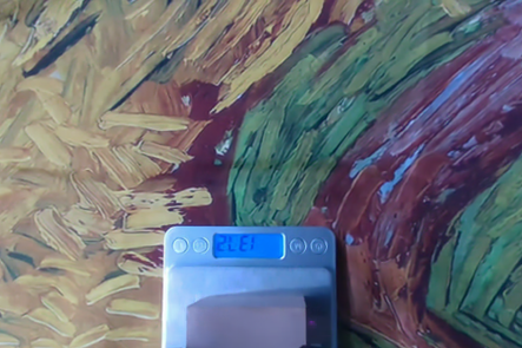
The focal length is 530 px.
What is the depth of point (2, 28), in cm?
35.2
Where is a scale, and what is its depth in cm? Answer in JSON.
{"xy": [223, 260], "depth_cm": 31.9}
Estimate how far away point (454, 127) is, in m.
0.324
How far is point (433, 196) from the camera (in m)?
0.322
